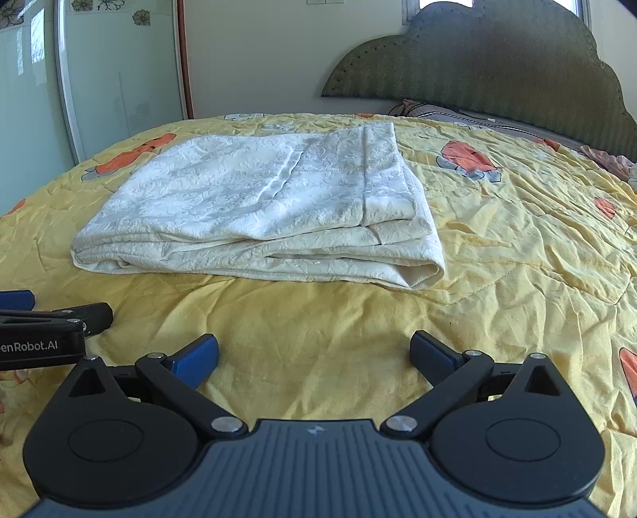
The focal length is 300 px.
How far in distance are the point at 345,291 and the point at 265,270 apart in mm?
50

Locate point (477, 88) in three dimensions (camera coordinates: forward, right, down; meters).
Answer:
(1.054, 0.760, -0.833)

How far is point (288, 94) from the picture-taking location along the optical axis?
1277 mm

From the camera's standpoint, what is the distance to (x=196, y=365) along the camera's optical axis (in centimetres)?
10.8

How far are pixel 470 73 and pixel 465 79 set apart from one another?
4.0cm

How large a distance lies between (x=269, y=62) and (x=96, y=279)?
141.5cm

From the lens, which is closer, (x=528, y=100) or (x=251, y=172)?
(x=251, y=172)

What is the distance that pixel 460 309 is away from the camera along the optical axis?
0.522 ft

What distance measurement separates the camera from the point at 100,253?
0.577ft

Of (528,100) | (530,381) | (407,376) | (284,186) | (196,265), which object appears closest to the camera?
(530,381)

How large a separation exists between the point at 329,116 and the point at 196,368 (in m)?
0.666

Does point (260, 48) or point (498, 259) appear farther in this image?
point (260, 48)

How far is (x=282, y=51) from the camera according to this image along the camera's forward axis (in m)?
1.142

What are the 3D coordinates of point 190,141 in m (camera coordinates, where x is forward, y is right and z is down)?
(0.307, -0.146, -0.147)

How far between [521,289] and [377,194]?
12.0 cm

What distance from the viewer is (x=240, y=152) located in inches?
11.14

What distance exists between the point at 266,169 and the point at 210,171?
2.17 inches

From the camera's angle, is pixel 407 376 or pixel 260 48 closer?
pixel 407 376

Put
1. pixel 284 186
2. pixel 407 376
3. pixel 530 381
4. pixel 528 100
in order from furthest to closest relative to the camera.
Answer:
pixel 528 100 → pixel 284 186 → pixel 407 376 → pixel 530 381

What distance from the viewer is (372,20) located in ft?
3.251

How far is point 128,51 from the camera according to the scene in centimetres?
80.5

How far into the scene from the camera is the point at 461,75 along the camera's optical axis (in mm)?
1035

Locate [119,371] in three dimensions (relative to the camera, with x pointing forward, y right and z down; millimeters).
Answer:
(77, -63, 34)
